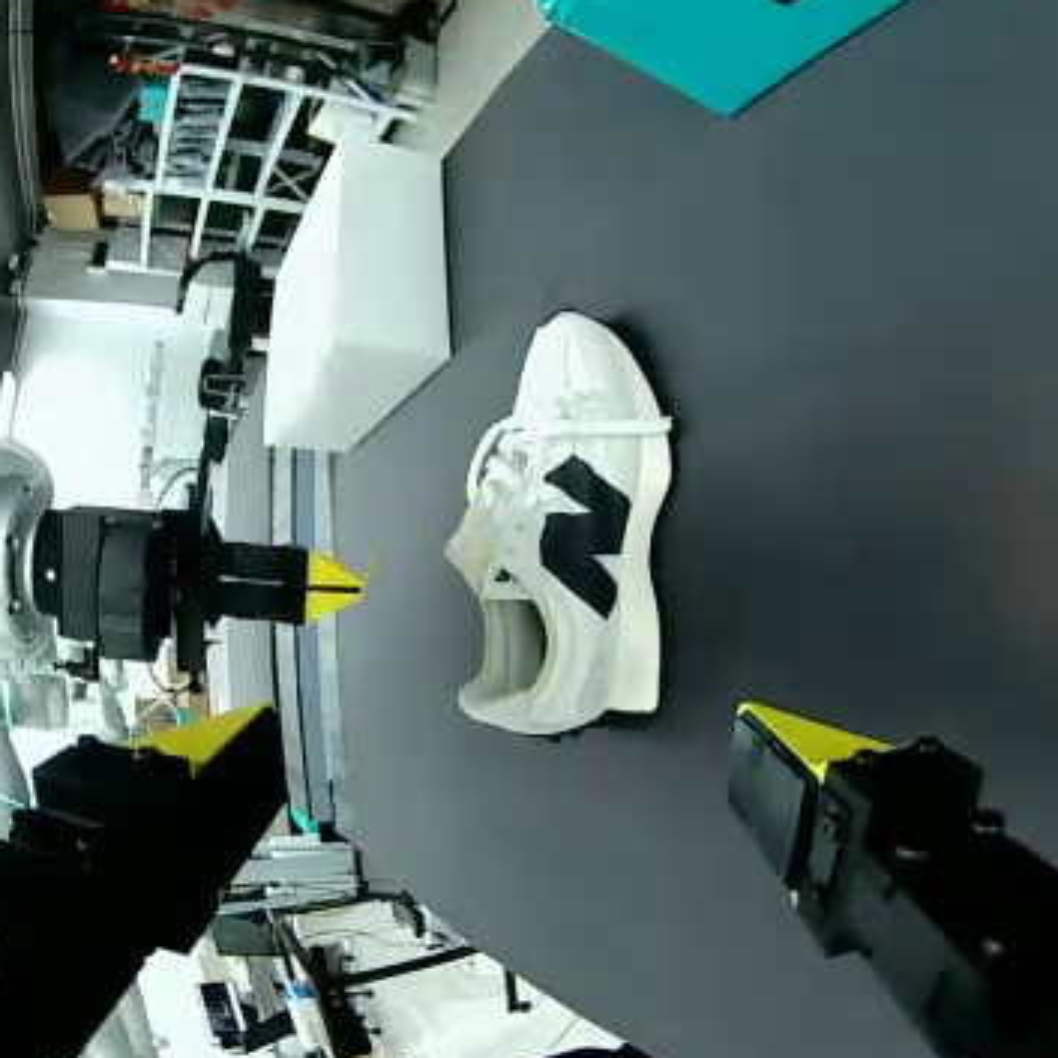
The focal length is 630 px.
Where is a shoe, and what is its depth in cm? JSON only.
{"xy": [567, 481], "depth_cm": 39.1}
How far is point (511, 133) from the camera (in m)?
0.612
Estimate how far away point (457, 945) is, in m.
1.816
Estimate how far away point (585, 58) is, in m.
0.500
